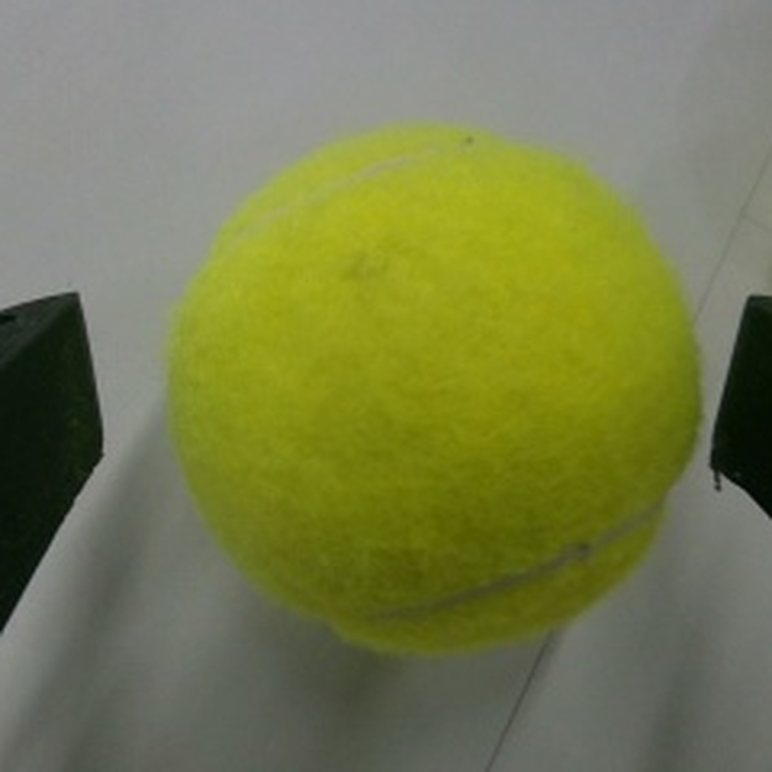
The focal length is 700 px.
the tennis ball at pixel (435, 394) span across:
5.7 centimetres
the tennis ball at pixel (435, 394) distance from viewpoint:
6.2 centimetres
